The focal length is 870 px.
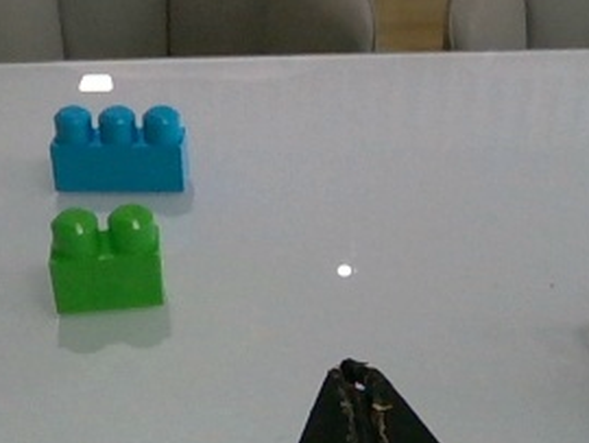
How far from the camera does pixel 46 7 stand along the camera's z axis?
1.01 m

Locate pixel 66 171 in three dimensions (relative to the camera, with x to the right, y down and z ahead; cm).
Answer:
(-16.6, -3.7, 62.7)

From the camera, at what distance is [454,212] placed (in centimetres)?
62.4

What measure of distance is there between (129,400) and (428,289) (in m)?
0.20

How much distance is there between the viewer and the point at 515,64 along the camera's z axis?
2.866 feet

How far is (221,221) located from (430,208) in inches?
5.92

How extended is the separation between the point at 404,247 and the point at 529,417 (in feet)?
0.54

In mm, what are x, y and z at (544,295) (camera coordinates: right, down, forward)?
(152, 45, 541)

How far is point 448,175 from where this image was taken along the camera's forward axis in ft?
2.21

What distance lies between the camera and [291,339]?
1.649 ft

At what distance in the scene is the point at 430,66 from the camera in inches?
34.09

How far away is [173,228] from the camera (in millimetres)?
599

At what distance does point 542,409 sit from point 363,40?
1.951 ft

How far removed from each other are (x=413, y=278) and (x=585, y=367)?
118 millimetres

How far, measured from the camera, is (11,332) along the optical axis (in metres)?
0.50

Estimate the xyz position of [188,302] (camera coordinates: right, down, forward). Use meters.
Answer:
(-0.064, 0.048, 0.528)

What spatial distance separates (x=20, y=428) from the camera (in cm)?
43.9
